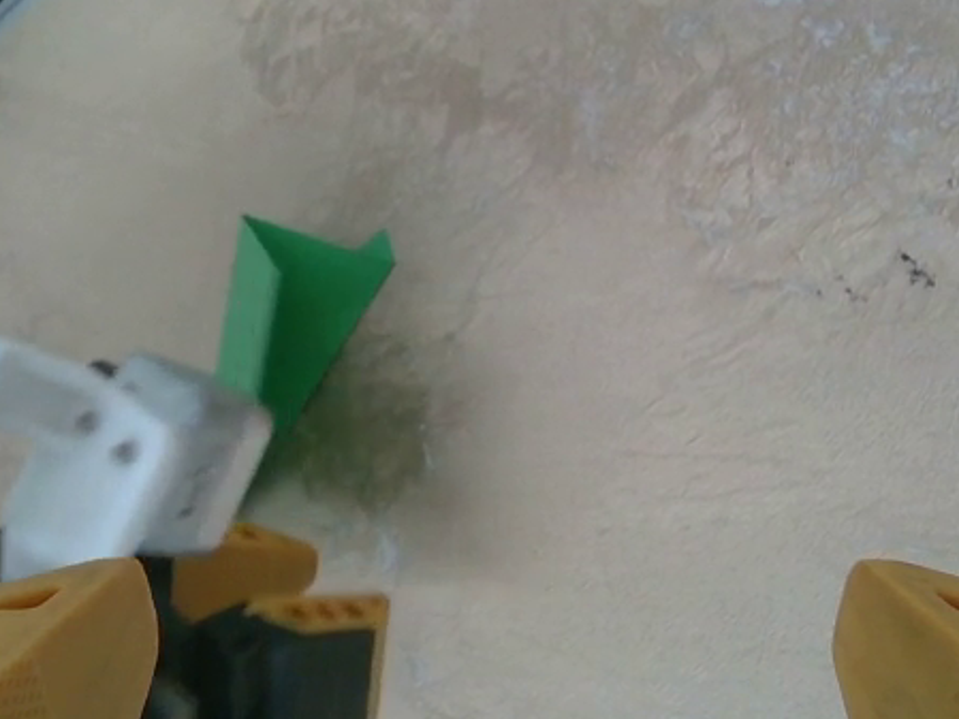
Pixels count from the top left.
The left-right offset of the paper at pixel column 300, row 323 with respect to the end effector is 3 in to the left.
Along the gripper's pointing direction, the paper at pixel column 300, row 323 lies ahead of the fingertips by 9 in.
